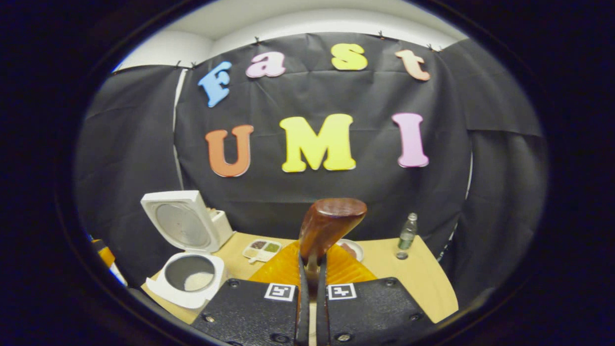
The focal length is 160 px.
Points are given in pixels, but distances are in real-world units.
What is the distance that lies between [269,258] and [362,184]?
1.866 ft

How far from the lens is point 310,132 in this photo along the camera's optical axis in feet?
2.510

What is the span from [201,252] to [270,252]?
318mm

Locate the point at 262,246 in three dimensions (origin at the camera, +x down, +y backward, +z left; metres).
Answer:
(0.387, -0.649, 0.212)

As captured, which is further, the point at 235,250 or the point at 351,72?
the point at 351,72

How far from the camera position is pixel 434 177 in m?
0.662

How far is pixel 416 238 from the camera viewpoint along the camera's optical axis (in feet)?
1.876

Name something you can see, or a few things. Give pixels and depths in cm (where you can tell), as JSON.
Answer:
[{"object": "divided condiment tray", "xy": [262, 249], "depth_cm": 62.5}, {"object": "spoon", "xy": [329, 224], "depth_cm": 7.6}, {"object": "cooker", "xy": [189, 275]}, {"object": "small bottle", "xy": [407, 233], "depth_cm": 45.7}, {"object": "white toaster", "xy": [220, 221], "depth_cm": 66.5}]

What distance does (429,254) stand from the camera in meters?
0.430

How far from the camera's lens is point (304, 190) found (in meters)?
0.785

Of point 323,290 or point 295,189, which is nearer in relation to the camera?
point 323,290

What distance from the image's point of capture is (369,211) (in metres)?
0.741

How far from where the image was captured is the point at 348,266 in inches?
3.49

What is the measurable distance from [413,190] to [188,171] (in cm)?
125.4

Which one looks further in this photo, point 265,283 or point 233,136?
point 233,136

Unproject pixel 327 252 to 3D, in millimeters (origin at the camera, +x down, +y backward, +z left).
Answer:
(71, -111, -16)

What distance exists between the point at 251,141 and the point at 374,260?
2.821 ft

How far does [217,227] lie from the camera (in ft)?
2.096
